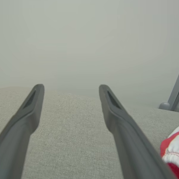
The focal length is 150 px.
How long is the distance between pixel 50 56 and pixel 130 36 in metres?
0.364

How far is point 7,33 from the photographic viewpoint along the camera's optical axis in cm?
65.2

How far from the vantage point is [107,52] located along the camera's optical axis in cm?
63.0

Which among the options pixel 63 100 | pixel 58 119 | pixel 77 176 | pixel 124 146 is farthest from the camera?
pixel 63 100

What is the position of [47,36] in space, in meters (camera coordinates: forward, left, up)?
(0.631, 0.188, 0.241)

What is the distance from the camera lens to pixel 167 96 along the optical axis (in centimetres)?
68.5

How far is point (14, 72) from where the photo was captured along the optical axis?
2.462 feet

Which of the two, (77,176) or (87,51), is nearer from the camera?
(77,176)

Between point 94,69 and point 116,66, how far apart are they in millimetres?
100

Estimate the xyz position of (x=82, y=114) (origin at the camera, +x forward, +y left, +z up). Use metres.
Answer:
(0.338, 0.016, -0.057)

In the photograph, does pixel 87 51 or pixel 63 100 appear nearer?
pixel 63 100

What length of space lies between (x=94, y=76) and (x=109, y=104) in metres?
0.606

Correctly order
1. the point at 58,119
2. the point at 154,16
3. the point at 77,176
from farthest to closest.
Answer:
the point at 154,16
the point at 58,119
the point at 77,176

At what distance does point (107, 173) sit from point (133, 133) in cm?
17.6

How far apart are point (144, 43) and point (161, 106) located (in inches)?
12.08

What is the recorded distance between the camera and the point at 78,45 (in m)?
0.632

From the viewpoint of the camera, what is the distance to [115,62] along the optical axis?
64.4cm

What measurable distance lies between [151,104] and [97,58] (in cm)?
33.1

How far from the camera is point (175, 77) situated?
2.104 feet

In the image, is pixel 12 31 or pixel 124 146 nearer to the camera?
pixel 124 146

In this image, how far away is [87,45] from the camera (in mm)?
626

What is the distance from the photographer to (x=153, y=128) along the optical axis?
1.058 feet

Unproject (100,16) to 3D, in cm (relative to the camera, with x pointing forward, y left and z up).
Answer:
(56.6, -4.5, 29.1)
